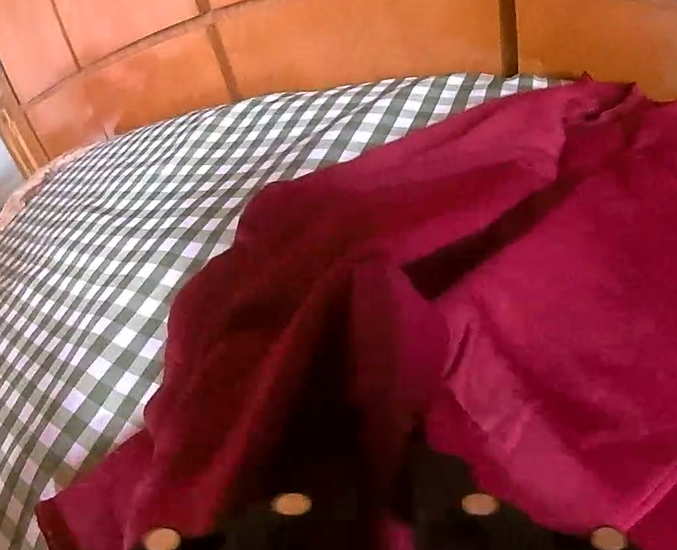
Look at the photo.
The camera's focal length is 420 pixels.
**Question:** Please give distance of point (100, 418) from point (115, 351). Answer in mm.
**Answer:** Approximately 49 millimeters

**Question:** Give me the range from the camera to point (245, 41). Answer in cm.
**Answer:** Approximately 48.9 centimeters

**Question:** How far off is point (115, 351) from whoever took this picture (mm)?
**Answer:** Approximately 244 millimeters

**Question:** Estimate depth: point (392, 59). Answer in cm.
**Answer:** Approximately 43.3 centimeters

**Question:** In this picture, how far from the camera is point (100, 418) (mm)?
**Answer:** Approximately 208 millimeters

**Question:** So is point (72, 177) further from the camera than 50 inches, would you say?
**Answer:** No

